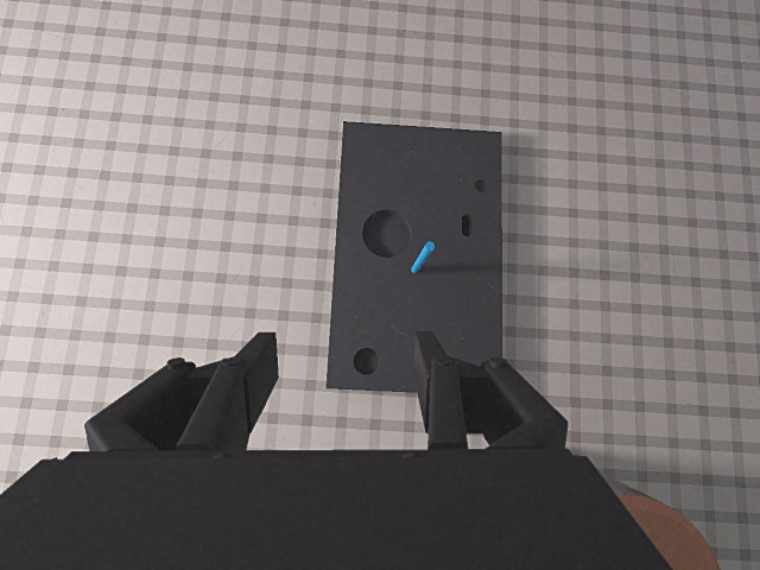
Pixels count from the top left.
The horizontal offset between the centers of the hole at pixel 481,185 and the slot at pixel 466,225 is 0.031 meters.
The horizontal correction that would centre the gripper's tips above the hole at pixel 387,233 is 0.083 meters.
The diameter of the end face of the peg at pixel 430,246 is 0.005 meters.
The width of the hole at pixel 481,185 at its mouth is 0.009 meters.
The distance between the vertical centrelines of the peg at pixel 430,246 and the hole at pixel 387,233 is 0.031 meters.
